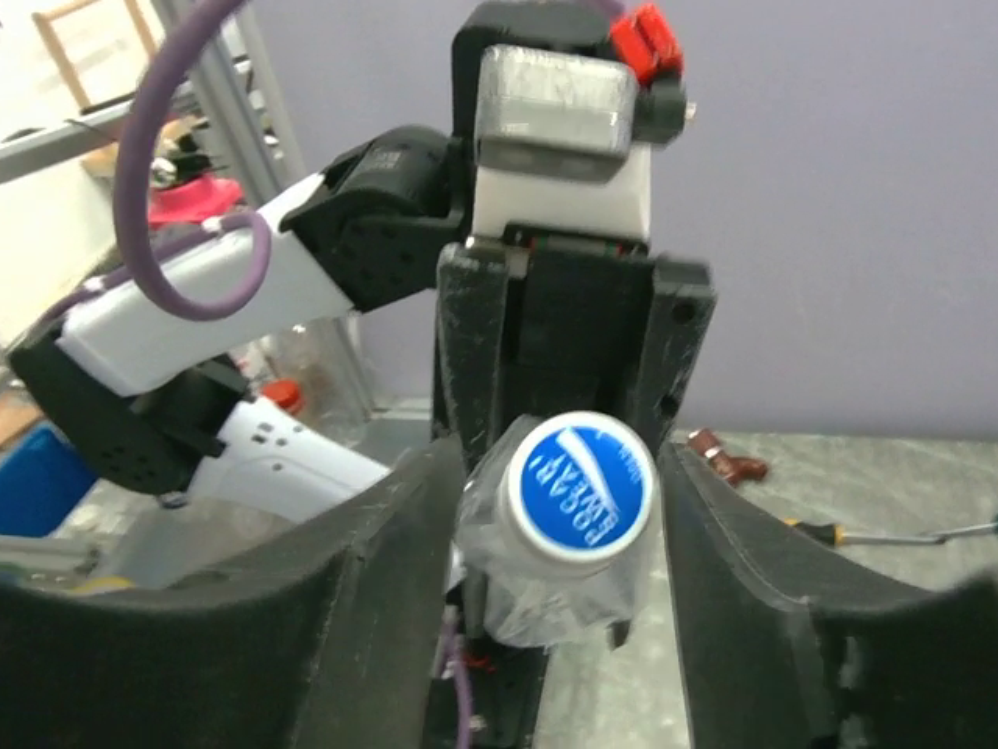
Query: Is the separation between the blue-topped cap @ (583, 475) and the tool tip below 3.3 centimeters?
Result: Yes.
